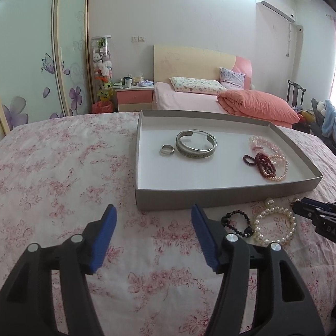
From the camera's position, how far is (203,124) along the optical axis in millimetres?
326

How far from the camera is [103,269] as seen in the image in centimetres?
11.2

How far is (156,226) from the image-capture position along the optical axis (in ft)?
0.507

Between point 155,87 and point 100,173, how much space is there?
72.34 inches

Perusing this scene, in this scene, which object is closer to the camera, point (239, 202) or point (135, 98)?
point (239, 202)

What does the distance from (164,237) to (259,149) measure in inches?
9.46

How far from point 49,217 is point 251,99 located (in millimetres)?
1374

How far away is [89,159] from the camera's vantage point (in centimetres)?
22.6

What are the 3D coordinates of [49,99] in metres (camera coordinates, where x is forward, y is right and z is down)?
(0.958, -0.971, -0.587)

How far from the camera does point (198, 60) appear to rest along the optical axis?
1789 millimetres

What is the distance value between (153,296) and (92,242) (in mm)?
81

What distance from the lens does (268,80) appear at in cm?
205.3

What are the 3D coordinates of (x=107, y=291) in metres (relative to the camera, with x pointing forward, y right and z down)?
(0.097, -0.048, 0.106)

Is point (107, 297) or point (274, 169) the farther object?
point (274, 169)

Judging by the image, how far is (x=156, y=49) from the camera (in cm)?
164.4

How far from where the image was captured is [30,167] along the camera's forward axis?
198 millimetres

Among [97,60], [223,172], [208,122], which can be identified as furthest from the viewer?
[97,60]
